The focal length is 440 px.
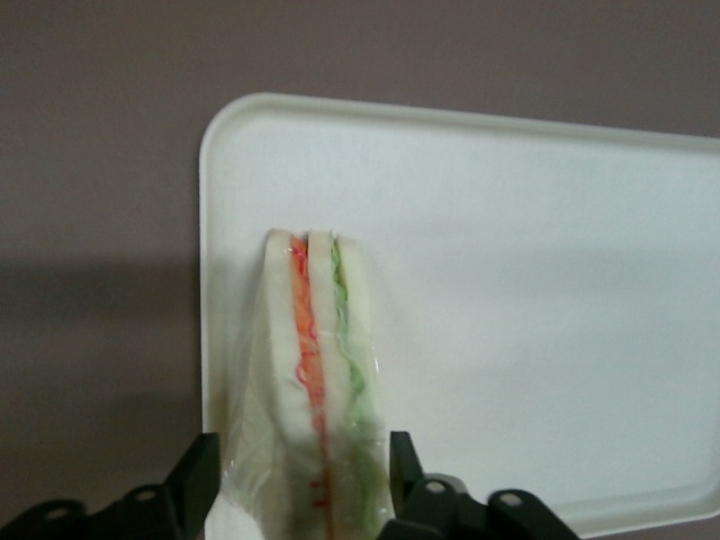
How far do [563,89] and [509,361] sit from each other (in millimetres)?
173

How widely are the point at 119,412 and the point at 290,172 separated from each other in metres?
0.155

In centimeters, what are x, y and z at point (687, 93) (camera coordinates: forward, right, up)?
(29.1, 21.7, 12.2)

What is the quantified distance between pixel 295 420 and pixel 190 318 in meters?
0.100

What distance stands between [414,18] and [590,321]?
0.715 feet

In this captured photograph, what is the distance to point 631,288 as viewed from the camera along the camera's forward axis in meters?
0.295

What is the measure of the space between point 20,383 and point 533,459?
300 millimetres

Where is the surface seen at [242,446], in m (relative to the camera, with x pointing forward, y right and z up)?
(0.187, -0.052, -0.074)

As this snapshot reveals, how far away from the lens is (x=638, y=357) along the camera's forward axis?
30.2cm

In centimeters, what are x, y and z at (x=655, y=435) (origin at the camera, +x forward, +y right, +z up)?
(31.2, 21.1, -11.6)

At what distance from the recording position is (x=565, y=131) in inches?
10.65

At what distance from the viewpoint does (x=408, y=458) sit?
5.13 inches

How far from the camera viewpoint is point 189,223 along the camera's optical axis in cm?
22.6

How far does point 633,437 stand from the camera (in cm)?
30.7

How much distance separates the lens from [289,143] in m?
0.232

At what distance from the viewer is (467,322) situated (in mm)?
267

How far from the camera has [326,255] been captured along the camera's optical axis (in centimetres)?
22.3

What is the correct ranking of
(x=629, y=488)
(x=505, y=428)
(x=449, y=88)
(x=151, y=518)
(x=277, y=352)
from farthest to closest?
(x=629, y=488)
(x=505, y=428)
(x=449, y=88)
(x=277, y=352)
(x=151, y=518)

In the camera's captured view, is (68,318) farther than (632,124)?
No

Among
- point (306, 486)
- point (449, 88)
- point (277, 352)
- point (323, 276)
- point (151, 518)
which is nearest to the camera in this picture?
point (151, 518)

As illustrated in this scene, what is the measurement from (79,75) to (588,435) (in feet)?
1.206

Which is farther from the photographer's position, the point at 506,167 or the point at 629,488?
the point at 629,488

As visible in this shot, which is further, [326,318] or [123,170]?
[123,170]
